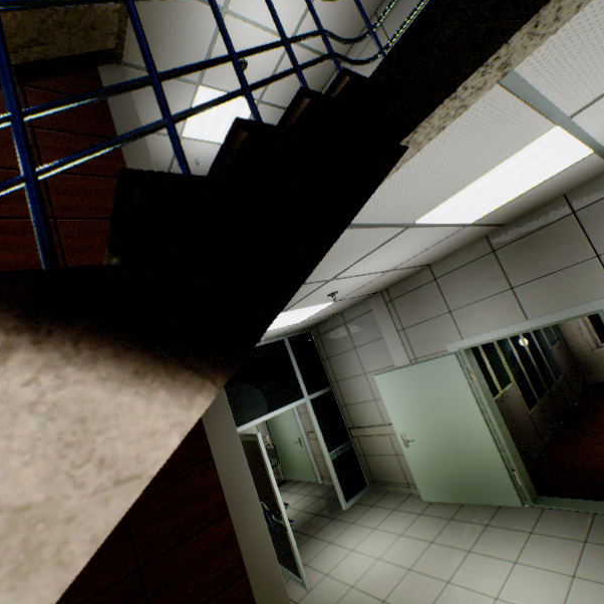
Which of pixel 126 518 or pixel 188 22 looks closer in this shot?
pixel 126 518

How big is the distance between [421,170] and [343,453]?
565 cm

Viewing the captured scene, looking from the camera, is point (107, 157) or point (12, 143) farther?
point (107, 157)

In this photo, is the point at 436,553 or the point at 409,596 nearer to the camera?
the point at 409,596

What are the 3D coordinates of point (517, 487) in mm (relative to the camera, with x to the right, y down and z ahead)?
(2733, 2355, 3977)

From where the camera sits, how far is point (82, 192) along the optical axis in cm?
320

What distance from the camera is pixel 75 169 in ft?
10.6

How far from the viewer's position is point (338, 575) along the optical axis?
3.97m

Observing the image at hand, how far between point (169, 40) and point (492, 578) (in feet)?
22.7

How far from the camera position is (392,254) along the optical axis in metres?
3.11

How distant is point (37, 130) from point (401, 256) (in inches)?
149

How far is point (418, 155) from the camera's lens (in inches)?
58.5

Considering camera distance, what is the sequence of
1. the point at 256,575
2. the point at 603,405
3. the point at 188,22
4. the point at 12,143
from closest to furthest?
the point at 256,575 < the point at 12,143 < the point at 188,22 < the point at 603,405

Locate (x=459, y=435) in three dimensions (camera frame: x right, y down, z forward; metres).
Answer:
(2.18, 1.87, 4.38)

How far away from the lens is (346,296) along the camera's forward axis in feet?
14.7

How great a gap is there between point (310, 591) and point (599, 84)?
5303mm

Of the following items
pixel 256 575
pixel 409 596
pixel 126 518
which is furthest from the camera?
pixel 409 596

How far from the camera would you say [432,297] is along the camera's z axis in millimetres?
4524

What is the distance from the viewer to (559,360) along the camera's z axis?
6.62m

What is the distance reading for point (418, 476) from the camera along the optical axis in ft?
16.0

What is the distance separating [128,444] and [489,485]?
5145 millimetres

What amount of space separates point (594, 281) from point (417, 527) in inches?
148

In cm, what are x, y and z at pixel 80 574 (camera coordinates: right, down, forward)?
(-154, 190, 221)
